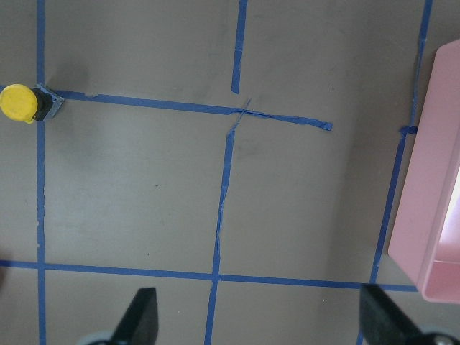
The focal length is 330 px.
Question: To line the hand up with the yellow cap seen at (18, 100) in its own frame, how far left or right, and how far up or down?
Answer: left: 237 mm, up: 114 mm

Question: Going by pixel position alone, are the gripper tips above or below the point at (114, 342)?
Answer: above

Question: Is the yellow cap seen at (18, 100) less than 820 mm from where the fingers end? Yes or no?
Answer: yes

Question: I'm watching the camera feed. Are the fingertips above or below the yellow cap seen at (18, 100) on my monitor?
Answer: below

